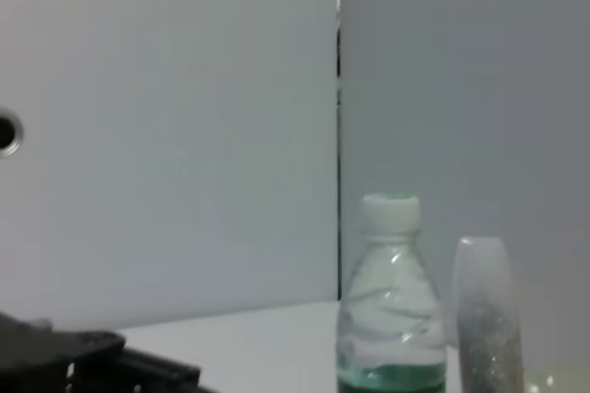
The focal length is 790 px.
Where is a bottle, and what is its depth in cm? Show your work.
Pixel: (390, 330)
Endpoints: (338, 323), (443, 323)
Size in pixels = 443 - 338 = 105 px
Real size ≈ 5.5 cm
Depth = focal length · real size / size in pixels = 790 · 5.5 / 105 = 41.4 cm
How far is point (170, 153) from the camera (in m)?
0.846
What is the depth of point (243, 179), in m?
0.882
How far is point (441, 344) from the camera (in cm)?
41.8
